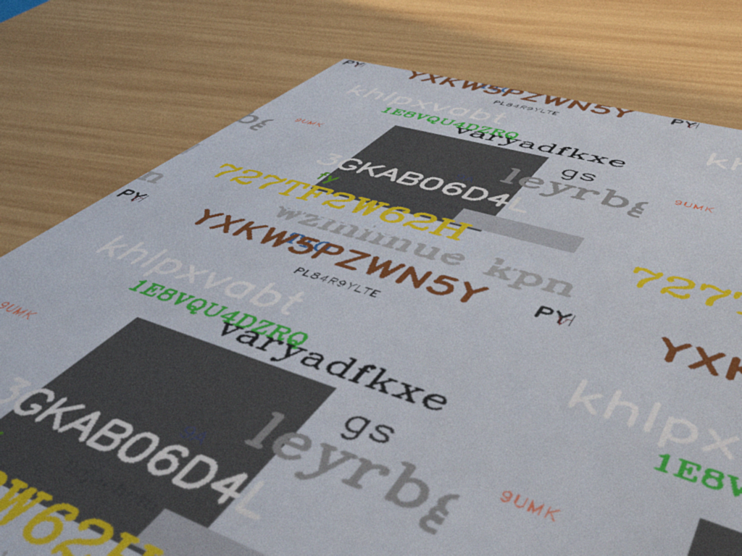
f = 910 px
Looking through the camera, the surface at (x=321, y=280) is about 231 mm away.
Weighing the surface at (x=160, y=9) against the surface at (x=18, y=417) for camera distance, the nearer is the surface at (x=18, y=417).
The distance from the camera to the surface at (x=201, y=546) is 159 mm.
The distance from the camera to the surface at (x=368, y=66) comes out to 366 mm.
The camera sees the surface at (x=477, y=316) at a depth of 217 mm.
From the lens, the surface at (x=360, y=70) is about 362 mm away.
